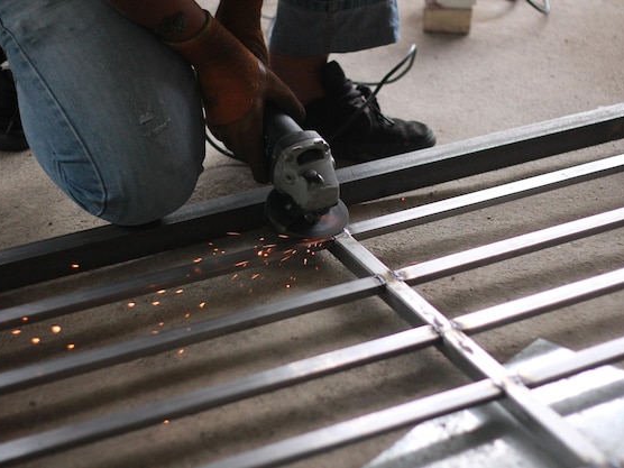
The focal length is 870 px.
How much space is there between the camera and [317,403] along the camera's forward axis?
1095mm

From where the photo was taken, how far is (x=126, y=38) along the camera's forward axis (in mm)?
1249

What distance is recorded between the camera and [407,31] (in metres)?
2.30

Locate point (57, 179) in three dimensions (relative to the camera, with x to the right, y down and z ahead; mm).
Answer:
(-391, -85, 1343)

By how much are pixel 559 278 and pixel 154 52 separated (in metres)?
0.69

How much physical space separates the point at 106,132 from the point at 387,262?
0.47m

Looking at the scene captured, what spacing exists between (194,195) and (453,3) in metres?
1.02

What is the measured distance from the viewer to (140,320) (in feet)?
4.15

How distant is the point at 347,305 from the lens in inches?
50.3

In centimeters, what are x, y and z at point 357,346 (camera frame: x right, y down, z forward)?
(6, 14, 111)

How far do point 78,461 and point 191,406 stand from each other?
150 mm

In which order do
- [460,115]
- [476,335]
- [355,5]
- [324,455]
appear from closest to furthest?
[324,455], [476,335], [355,5], [460,115]

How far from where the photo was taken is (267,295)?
131 cm

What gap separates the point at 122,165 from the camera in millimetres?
1260

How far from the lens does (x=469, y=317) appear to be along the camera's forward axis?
3.78 ft

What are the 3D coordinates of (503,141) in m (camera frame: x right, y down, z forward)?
(0.34, -0.16, 1.56)

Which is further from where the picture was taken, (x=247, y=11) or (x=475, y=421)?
(x=247, y=11)

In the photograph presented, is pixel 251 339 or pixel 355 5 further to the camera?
pixel 355 5

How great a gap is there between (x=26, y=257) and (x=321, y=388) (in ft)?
1.70

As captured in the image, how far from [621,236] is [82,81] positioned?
2.84ft

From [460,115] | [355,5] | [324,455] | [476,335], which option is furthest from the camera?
[460,115]

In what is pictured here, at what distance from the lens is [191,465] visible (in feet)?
3.32
